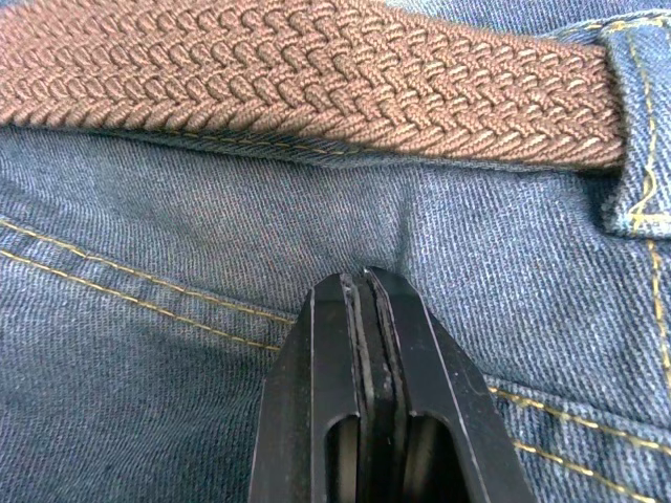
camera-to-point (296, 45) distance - 8.2 cm
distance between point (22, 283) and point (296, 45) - 8.4 cm
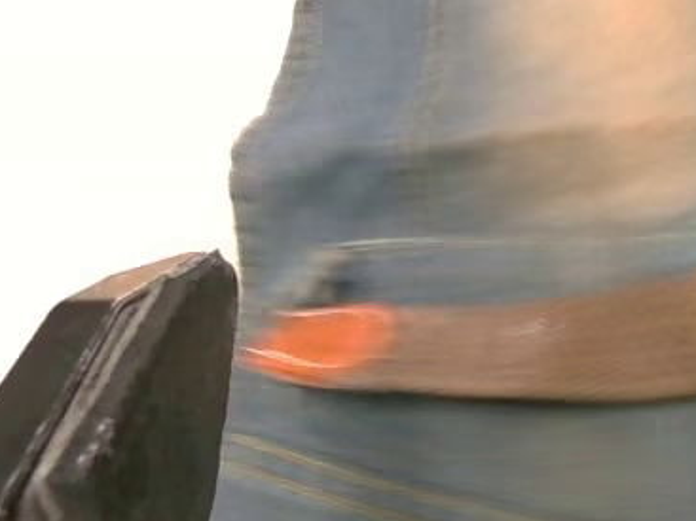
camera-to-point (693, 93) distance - 22.1 cm
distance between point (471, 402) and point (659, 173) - 8.9 cm
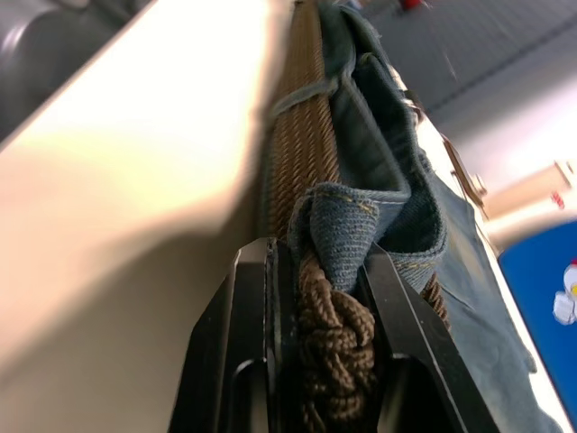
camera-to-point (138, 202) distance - 11.4 cm
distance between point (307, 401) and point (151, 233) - 7.6 cm
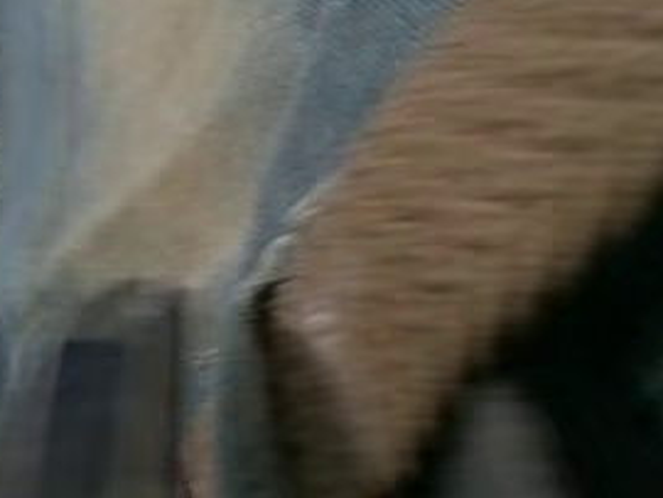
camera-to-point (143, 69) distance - 24.8 cm
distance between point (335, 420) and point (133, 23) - 20.4 cm
